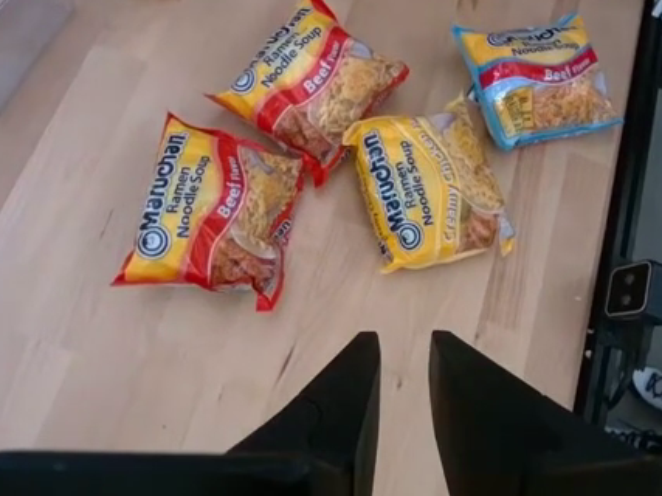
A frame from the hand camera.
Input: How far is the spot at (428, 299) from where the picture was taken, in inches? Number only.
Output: 15.9
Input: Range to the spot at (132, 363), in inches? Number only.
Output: 14.4
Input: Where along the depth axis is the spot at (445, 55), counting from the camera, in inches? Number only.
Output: 18.5
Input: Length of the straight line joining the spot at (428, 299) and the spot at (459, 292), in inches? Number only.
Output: 1.1
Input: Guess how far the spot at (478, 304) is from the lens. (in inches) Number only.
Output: 16.1
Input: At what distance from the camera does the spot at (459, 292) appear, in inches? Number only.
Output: 16.1
